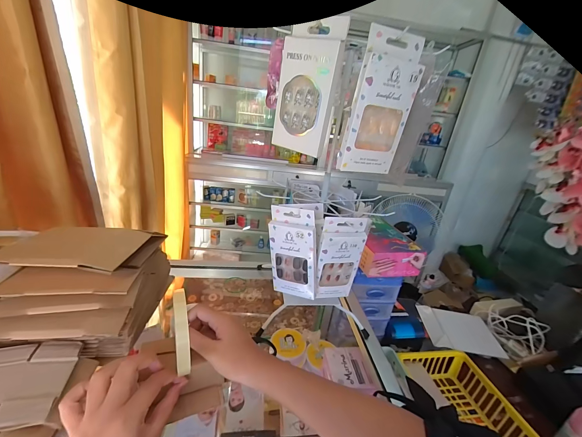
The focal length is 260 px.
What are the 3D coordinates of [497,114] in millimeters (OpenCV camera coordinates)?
(1594, -802, 2026)

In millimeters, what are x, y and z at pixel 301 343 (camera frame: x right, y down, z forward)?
(23, 285, 594)

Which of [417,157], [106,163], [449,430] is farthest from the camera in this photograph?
[417,157]

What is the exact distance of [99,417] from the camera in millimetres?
247

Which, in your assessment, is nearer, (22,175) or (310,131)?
(310,131)

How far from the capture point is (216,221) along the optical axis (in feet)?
6.468

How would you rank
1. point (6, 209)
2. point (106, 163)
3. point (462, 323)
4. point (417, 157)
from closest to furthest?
point (6, 209)
point (462, 323)
point (106, 163)
point (417, 157)

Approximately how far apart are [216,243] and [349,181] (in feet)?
3.640

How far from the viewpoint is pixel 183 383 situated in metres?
0.315

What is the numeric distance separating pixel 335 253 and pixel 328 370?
235 millimetres

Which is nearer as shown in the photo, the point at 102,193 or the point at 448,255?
the point at 102,193

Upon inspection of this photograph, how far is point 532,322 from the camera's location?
0.749 metres

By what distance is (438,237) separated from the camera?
219.1 centimetres

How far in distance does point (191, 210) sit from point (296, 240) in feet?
6.197

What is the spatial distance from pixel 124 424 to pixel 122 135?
3.276 ft

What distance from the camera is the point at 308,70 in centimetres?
28.2

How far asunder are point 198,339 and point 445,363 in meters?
0.670

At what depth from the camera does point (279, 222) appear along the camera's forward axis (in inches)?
14.81

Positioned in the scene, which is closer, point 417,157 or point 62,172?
point 62,172

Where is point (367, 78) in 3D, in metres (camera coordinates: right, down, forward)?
(0.077, -0.141, 0.262)

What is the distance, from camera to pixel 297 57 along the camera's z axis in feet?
0.930

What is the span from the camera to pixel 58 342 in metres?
0.340

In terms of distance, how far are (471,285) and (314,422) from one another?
93.61 inches
